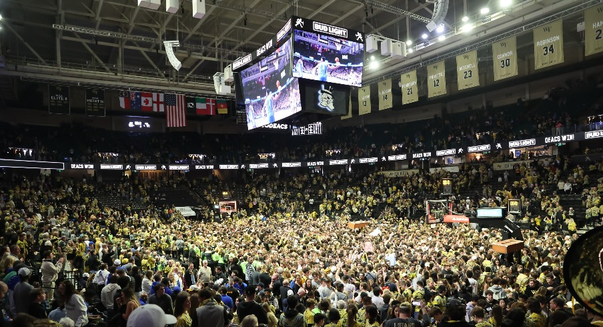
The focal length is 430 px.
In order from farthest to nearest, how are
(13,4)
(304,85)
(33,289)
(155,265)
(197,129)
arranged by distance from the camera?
(197,129) → (13,4) → (304,85) → (155,265) → (33,289)

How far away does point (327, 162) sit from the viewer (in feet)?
127

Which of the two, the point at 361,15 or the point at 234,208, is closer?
the point at 361,15

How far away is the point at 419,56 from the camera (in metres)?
22.8

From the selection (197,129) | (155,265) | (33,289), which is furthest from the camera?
(197,129)

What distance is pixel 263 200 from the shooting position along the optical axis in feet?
120

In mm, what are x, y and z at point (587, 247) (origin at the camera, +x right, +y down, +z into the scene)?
(1647, 486, 2504)

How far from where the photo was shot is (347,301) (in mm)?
7141

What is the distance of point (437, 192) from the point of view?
29.1 m

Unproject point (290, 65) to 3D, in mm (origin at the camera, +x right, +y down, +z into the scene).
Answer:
(-373, -3309, 14711)

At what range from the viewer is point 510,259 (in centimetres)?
1183

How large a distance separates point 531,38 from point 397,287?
21.9 meters

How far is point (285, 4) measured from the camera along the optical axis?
871 inches

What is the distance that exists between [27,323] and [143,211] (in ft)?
93.2

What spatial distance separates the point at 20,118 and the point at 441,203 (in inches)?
1327

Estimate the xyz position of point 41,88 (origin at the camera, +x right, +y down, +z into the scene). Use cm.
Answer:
(-2033, -587, 3400)

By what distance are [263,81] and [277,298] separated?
387 inches

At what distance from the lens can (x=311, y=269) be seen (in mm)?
11094

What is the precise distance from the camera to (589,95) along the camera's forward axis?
2741cm

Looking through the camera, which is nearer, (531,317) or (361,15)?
(531,317)

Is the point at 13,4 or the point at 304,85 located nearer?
the point at 304,85

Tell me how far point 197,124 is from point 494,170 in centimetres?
2859

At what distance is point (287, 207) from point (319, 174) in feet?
26.1
